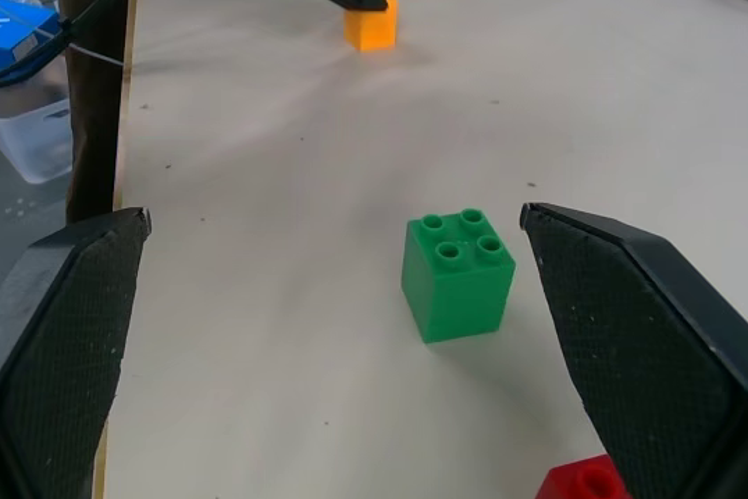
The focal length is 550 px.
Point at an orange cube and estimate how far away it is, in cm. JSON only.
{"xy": [369, 31], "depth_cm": 41.7}
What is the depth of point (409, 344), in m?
0.214
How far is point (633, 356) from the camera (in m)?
0.071
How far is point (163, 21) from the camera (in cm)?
48.9
